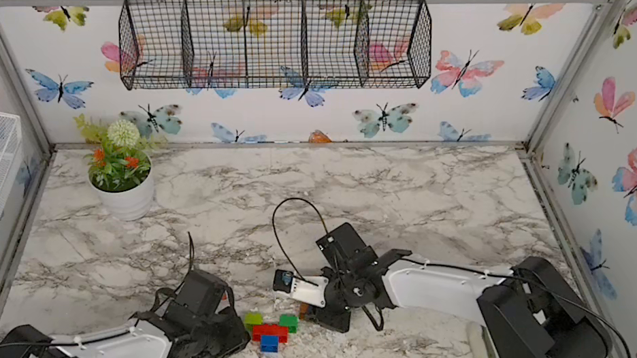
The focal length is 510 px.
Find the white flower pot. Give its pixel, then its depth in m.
(127, 203), 1.046 m
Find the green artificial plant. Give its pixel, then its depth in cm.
(119, 159), 98.8 cm
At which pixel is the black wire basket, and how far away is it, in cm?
(282, 30), 99.0 cm
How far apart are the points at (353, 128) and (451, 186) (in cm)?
26.3
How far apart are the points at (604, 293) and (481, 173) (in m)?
0.344
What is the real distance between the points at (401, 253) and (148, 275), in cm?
51.9
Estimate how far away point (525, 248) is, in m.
1.051
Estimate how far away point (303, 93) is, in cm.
117.0
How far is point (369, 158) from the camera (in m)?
1.215
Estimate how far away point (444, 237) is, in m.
1.071
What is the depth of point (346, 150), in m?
1.238
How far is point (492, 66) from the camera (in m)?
1.114
